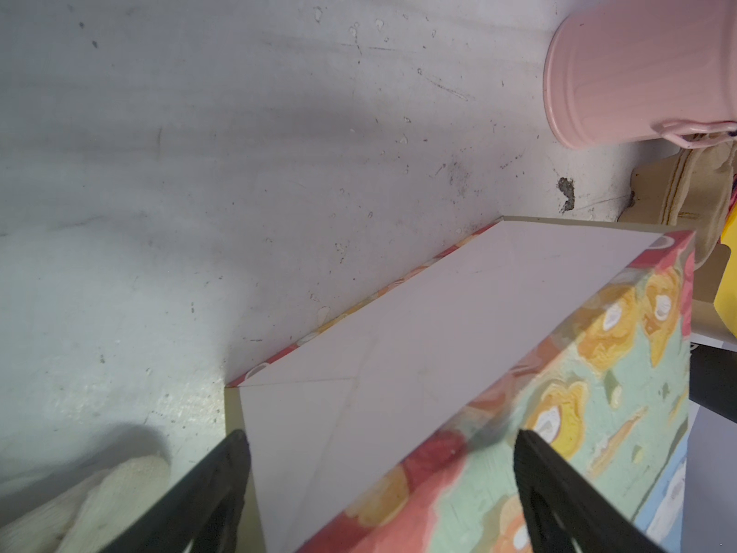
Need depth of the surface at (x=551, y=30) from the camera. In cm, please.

Roughly 21.3 centimetres.

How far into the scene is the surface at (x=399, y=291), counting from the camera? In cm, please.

The surface at (x=399, y=291) sits about 18.5 centimetres away.

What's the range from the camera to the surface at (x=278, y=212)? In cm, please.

It's roughly 16.1 centimetres from the lens.

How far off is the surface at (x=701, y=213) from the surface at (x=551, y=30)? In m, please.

My estimate is 0.237 metres.

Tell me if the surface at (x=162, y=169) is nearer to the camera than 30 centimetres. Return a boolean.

true

